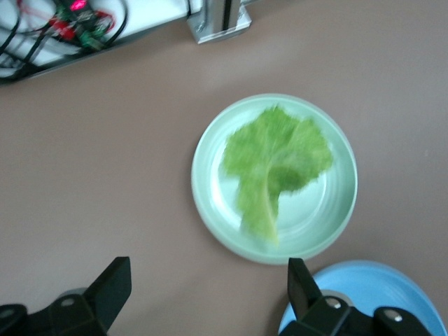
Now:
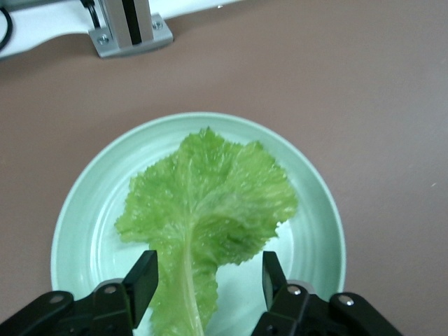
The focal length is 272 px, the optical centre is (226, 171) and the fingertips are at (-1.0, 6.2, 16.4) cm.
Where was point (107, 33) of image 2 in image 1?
[203, 21]
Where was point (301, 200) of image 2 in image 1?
[333, 159]
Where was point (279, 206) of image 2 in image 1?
[320, 164]
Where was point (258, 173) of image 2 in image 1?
[308, 141]
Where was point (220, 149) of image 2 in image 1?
[284, 122]
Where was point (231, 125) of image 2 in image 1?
[292, 104]
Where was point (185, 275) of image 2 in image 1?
[263, 198]
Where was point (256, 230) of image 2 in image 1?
[306, 178]
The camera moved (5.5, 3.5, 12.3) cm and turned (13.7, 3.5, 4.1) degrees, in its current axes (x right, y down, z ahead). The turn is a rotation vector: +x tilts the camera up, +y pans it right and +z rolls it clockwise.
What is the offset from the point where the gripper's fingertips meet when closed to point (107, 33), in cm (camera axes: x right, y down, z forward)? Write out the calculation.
In image 1: (203, 21)
Lens distortion: small
With the camera's turn undone = (203, 21) rotated by (-13.7, -3.5, -4.1) degrees = (181, 99)
Parallax in x = 181 - 107 = 74 px
Pixels from centre = 181 - 226 = -45 px
Depth = (focal length * move right - pixels from centre * move ahead) / parallax = (272 * 5.5 - (-45) * 12.3) / 74 = (1496 - (-553.5)) / 74 = 2049.5 / 74 = 27.7 cm
Right of the camera: about -12.2 cm
Down from the camera: about -14.2 cm
Offset = (right, down, depth) - fingertips = (-12.2, -14.2, 27.7) - (-1.0, 6.2, 16.4) = (-11.2, -20.4, 11.3) cm
If I closed now, would that point be between the fingertips? no
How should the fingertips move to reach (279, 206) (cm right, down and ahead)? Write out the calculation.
In image 1: (320, 164)
Lens distortion: small
With the camera's turn undone = (320, 164) rotated by (-13.7, -3.5, -4.1) degrees = (305, 223)
Parallax in x = 305 - 279 = 26 px
Pixels from centre = 305 - 226 = 79 px
Depth = (focal length * move right - pixels from centre * move ahead) / parallax = (272 * 5.5 - 79 * 12.3) / 26 = (1496 - 971.7) / 26 = 524.3 / 26 = 20.2 cm
Right of the camera = (x - centre x) * depth / focal length = (279 - 226) * 20.2 / 272 = 3.9 cm
Down from the camera = (y - centre y) * depth / focal length = (206 - 171) * 20.2 / 272 = 2.6 cm
Offset = (right, down, depth) - fingertips = (3.9, 2.6, 20.2) - (-1.0, 6.2, 16.4) = (4.9, -3.6, 3.8) cm
If I closed now, would that point be between the fingertips? no
